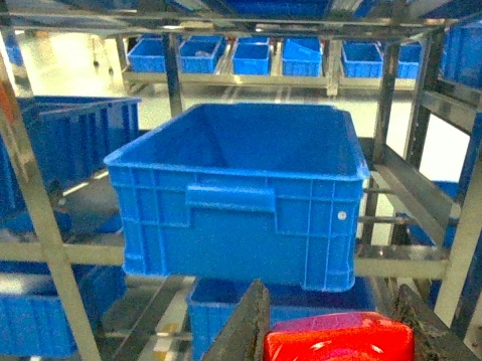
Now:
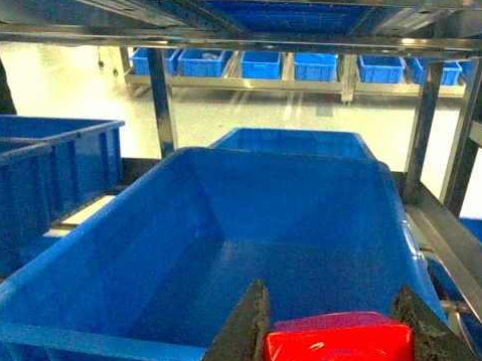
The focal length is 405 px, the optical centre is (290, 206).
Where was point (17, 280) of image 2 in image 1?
[123, 149]
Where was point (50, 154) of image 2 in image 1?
[91, 116]
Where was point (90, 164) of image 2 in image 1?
[116, 130]
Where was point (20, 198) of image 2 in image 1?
[74, 146]
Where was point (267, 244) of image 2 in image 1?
hidden
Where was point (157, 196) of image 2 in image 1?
[186, 130]
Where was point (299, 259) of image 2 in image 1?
hidden
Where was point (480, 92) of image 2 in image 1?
[429, 67]
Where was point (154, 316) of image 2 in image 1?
hidden
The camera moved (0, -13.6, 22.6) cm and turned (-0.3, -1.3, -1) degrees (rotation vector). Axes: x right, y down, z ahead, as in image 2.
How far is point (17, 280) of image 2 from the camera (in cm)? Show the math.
In image 1: (123, 149)
Lens distortion: small
With the camera's turn undone = (123, 149) rotated by (0.3, 1.3, 1) degrees = (135, 145)
Parallax in y = 145 - 280 = -135 px
Pixels from centre = 145 - 206 = -61 px
Depth = (focal length * move down - pixels from centre * move ahead) / parallax = (405 * (-13.6) - (-61) * 22.6) / (-135) = (-5508 - (-1378.6)) / (-135) = -4129.4 / (-135) = 30.6 cm
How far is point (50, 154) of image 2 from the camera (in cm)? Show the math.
In image 1: (91, 116)
Lens distortion: small
With the camera's turn undone = (91, 116) rotated by (0.3, 1.3, 1) degrees = (104, 111)
Parallax in x = 104 - 50 = 54 px
Pixels from centre = 104 - 290 = -186 px
Depth = (focal length * move right - pixels from centre * move ahead) / parallax = (405 * 0 - (-186) * 22.6) / 54 = (0 - (-4203.6)) / 54 = 4203.6 / 54 = 77.8 cm
